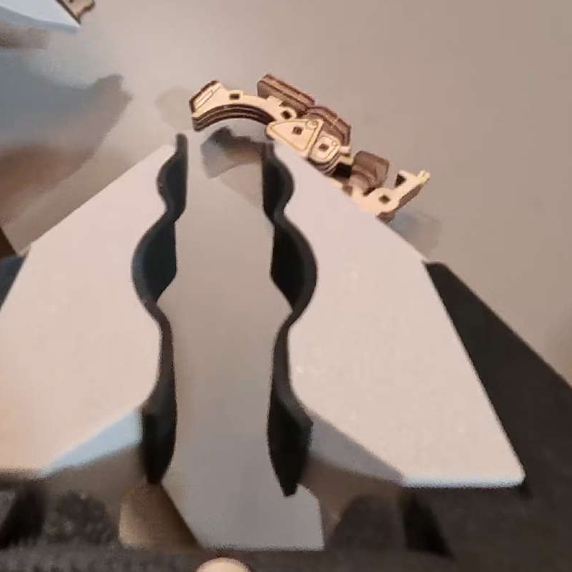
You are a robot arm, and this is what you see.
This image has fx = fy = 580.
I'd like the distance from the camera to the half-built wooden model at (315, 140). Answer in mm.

197mm or so.

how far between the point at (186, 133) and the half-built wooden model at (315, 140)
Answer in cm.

About 6.5cm apart.

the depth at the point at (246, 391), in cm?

About 19.1cm from the camera.

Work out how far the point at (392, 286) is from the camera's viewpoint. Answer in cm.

Close to 9.2cm.

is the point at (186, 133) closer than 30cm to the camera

yes

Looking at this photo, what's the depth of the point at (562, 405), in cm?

Somewhere near 7.8cm.

